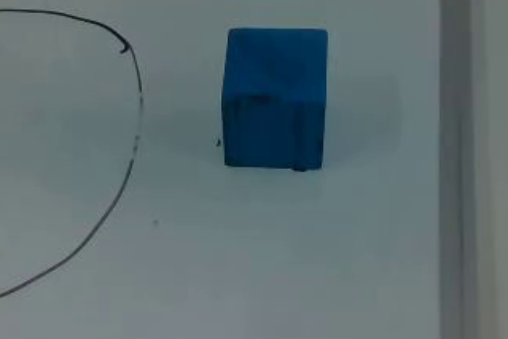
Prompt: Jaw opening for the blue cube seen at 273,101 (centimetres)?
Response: 4.7 cm or so.

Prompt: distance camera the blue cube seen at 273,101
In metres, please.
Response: Somewhere near 0.436 m.

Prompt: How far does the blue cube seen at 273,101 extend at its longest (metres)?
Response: Best guess, 0.067 m.

